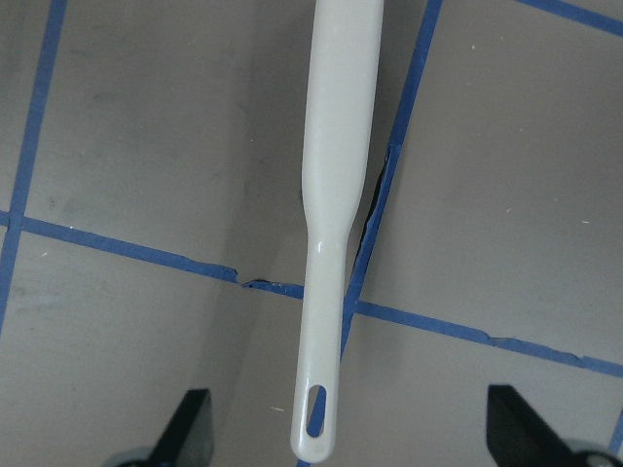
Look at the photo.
Q: Does the hand have to go higher or lower in its camera image to point at the white brush handle at 347,24? Reply in plain English.
A: Up, in the camera frame.
Q: If the end effector travels 6 centimetres straight along where it's pointed, does it stop short of the white brush handle at 347,24? True or false?
A: true
